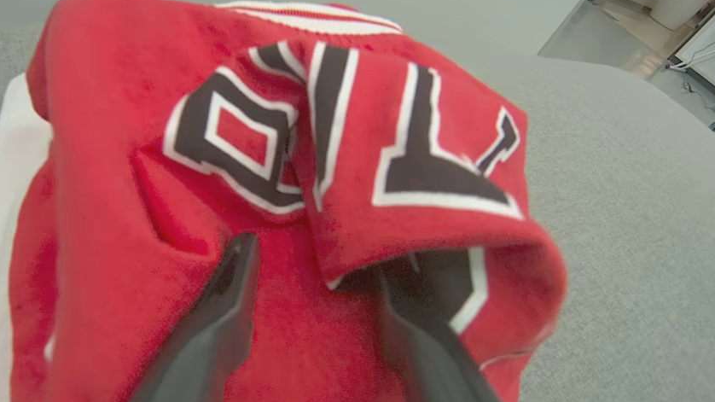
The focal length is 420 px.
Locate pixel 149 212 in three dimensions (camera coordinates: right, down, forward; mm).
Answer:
(-46, 3, 88)

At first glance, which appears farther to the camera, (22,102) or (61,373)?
(22,102)

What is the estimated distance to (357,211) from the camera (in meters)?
0.090

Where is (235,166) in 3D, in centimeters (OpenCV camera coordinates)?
(-2.9, -0.8, 9.8)

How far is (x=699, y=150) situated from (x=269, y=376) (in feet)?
2.196

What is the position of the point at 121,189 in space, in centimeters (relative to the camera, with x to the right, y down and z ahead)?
(-5.1, -0.2, 8.4)

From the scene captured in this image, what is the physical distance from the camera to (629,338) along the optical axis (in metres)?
0.255

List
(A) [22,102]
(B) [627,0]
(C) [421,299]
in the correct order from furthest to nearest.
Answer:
(B) [627,0], (A) [22,102], (C) [421,299]

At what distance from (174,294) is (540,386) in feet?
0.607

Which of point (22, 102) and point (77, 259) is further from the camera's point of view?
point (22, 102)

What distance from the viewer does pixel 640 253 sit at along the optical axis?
0.325 m

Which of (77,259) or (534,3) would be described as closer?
(77,259)

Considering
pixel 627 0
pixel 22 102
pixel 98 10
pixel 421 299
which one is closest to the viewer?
pixel 421 299

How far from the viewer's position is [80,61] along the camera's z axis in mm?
101

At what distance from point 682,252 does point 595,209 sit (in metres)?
0.084

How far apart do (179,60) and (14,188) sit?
88mm

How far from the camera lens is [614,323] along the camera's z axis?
25.8 centimetres

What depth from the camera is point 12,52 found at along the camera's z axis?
0.214m

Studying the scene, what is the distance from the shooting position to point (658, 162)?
1.556 feet

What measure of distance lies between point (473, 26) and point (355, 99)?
2.857 ft

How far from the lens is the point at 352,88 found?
0.335ft

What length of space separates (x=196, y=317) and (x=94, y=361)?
0.019m

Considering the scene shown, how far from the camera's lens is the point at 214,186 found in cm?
9.7
